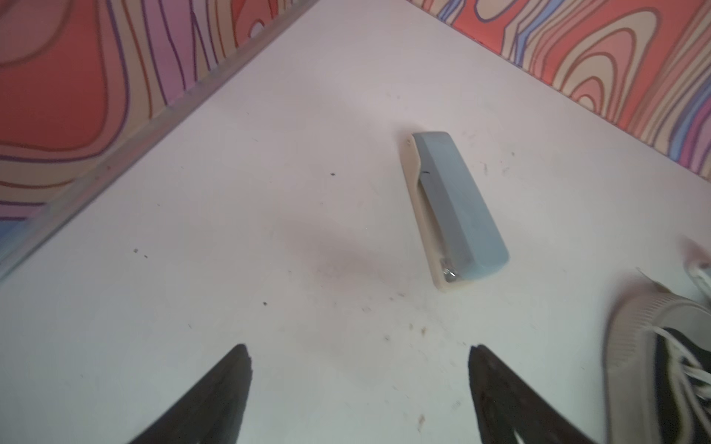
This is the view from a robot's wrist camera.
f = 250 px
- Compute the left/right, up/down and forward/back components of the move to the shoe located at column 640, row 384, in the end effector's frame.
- right 9.7in, down 5.0in, forward 2.7in
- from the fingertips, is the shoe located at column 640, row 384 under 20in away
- yes
